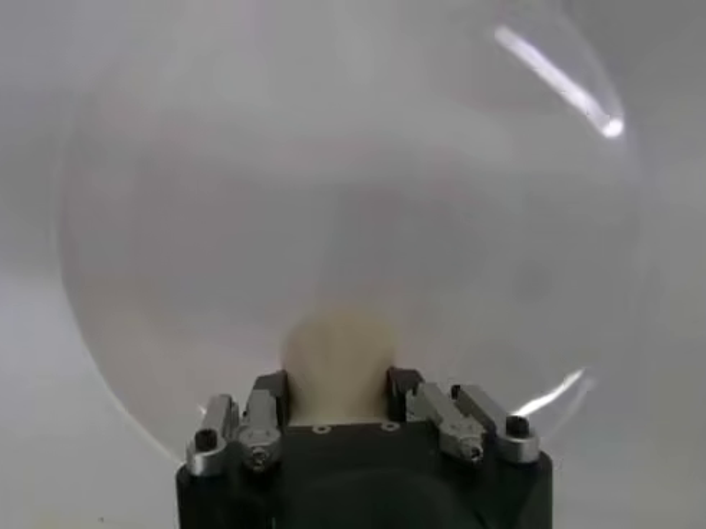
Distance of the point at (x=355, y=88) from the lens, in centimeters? 27.4 centimeters
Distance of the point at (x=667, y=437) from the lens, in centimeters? 29.3 centimeters
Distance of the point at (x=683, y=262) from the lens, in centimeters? 30.0 centimeters
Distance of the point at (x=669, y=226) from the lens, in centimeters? 30.1 centimeters
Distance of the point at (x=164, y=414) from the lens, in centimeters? 25.4 centimeters
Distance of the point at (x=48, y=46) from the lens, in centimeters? 25.9 centimeters
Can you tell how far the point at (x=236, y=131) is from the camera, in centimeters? 26.6 centimeters
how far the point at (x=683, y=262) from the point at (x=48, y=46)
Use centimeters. 39.6 centimeters
